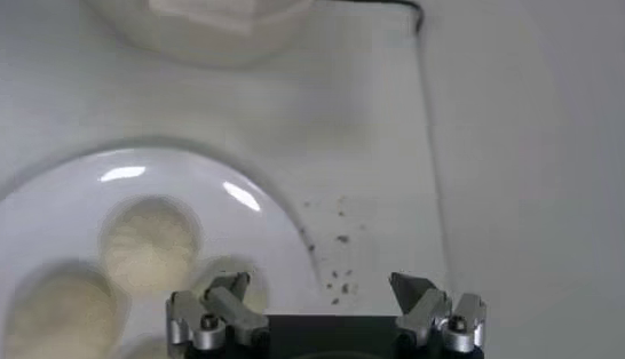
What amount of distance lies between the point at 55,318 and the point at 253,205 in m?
0.198

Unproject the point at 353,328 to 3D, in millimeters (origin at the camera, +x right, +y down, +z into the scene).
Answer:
(17, 62, 155)

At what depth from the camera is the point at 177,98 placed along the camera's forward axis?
39.5 centimetres

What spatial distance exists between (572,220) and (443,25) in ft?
1.095

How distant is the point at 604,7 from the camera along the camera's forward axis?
13.66 inches

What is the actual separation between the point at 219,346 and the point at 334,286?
0.278 meters

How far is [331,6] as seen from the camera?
1.616ft

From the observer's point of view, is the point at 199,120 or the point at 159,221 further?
the point at 199,120

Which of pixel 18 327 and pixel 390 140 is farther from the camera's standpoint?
pixel 390 140

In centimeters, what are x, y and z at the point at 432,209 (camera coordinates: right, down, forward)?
(15.0, 3.8, 47.4)

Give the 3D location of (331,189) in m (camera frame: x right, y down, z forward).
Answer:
(0.021, 0.012, 0.435)

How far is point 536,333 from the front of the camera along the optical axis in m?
0.366

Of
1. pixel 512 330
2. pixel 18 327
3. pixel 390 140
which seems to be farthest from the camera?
pixel 390 140

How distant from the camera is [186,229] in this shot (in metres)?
0.362

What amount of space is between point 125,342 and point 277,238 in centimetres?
16.8

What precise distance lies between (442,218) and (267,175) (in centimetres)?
22.9

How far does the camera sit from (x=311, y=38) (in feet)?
1.544

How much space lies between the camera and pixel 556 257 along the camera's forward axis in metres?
0.355

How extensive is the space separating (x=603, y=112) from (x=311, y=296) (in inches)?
12.53

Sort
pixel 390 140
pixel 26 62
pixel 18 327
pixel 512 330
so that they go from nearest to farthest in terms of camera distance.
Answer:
1. pixel 18 327
2. pixel 26 62
3. pixel 512 330
4. pixel 390 140

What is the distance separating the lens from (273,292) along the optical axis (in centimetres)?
37.9

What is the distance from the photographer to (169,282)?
13.69 inches

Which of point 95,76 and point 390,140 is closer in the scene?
point 95,76
